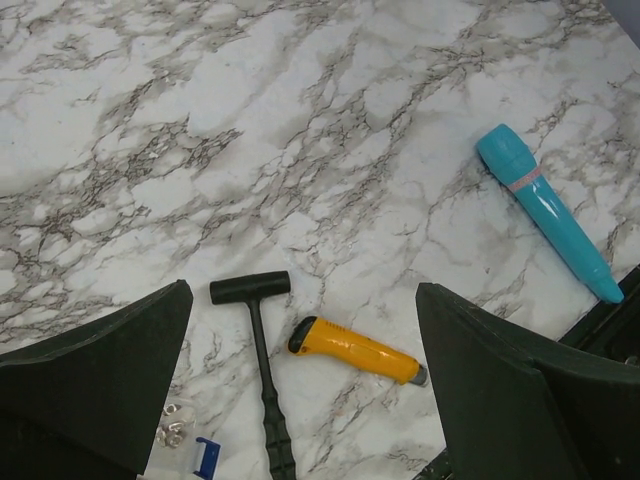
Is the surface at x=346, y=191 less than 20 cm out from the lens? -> no
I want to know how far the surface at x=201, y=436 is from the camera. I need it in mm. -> Maybe 339 mm.
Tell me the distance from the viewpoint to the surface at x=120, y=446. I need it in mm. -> It's 99 mm away.
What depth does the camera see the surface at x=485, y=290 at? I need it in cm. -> Close to 42.2 cm.
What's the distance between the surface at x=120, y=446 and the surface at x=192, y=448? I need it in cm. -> 24.9 cm
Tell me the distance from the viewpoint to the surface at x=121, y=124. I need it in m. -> Estimated at 0.388 m.
